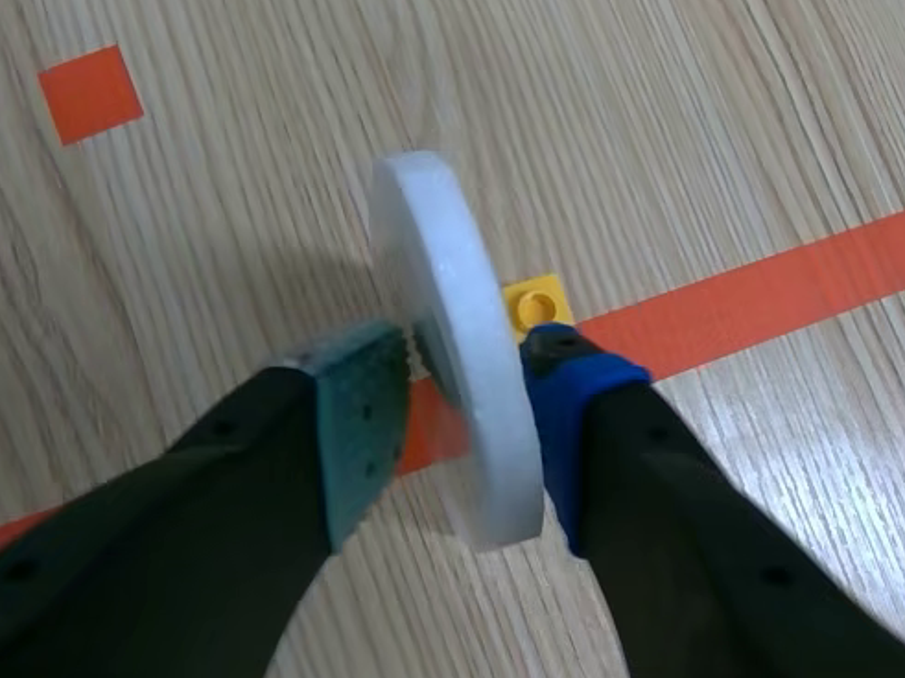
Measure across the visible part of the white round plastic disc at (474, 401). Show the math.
Physical span ≈ 5.5 cm
Opposite edges: (406, 155), (513, 542)
Apparent span = √((513 - 406)² + (542 - 155)²) = 402 px
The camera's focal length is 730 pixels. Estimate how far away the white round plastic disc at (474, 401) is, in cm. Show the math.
Depth = focal length × physical span / apparent span = 730 × 5.5 / 402 = 10.0 cm
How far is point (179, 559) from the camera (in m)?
0.074
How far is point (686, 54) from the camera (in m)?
0.201
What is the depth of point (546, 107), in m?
0.193
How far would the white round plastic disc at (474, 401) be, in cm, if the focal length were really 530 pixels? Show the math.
Depth = focal length × physical span / apparent span = 530 × 5.5 / 402 = 7.3 cm
